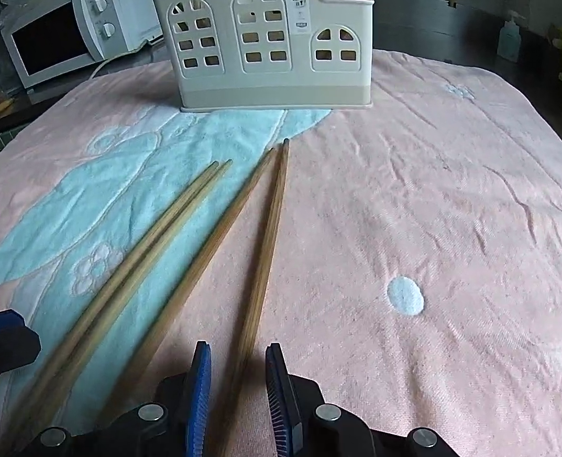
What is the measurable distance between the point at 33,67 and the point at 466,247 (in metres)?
1.102

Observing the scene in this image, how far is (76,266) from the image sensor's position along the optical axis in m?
0.173

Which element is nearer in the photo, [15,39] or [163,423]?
[163,423]

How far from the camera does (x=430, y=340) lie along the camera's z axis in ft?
0.423

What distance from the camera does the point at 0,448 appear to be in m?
0.086

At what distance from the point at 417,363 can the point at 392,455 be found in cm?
6.4

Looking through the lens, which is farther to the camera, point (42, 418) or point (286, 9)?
point (286, 9)

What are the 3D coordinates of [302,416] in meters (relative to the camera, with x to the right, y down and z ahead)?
(0.007, 0.050, 0.077)

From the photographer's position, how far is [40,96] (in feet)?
2.011

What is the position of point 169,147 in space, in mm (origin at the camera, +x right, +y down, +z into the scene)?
(-92, -71, 257)

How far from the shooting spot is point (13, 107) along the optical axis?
63.7 cm

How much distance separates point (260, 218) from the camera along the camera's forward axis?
188 mm

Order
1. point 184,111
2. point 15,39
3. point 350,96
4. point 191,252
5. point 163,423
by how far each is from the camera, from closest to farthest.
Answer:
point 163,423 → point 191,252 → point 350,96 → point 184,111 → point 15,39

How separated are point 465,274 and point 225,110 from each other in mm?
250

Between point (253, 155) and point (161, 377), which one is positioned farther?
point (253, 155)

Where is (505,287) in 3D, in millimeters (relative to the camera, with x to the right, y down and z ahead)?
(126, 27, 145)

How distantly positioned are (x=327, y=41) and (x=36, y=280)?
29.4 centimetres

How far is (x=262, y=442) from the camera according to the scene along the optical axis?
0.103 metres

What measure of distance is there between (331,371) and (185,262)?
9.5 centimetres

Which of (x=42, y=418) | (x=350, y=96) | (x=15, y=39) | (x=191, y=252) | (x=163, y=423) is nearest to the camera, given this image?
(x=163, y=423)

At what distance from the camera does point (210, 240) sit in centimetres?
17.6

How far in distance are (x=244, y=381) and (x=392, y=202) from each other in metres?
0.135

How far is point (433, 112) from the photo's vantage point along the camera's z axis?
0.948ft
